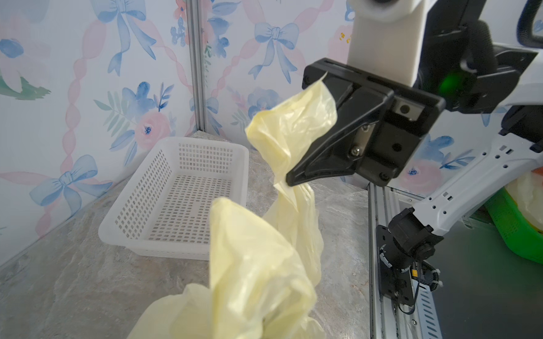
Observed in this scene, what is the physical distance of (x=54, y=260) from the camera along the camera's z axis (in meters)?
0.40

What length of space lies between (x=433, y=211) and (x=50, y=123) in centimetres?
80.8

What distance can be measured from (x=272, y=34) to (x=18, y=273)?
0.81 meters

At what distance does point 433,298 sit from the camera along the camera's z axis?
0.48 m

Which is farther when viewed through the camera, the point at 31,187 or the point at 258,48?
the point at 258,48

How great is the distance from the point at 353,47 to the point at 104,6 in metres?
0.58

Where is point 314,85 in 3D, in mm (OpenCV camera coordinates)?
(25, -45, 123)

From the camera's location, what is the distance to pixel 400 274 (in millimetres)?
499

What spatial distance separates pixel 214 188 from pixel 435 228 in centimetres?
53.4

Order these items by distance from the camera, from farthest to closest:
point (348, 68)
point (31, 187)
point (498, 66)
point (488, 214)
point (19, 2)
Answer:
point (488, 214) → point (31, 187) → point (19, 2) → point (498, 66) → point (348, 68)

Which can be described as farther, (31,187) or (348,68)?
(31,187)

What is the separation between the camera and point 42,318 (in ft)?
1.07

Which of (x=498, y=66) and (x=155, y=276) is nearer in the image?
(x=498, y=66)

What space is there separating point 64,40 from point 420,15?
600 millimetres

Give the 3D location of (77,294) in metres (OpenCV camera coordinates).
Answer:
(-0.367, 0.221, 0.362)

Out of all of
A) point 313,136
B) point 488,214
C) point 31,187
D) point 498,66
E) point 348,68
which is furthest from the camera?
point 488,214

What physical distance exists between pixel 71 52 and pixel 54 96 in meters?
0.09

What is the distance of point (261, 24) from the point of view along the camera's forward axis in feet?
2.11

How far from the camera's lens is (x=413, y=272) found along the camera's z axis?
509 mm

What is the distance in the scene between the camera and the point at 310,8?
1.929 feet

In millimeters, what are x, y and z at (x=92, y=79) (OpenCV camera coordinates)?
(-420, -198, 470)

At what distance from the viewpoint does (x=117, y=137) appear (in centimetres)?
56.1

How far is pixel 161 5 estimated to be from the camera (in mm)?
581
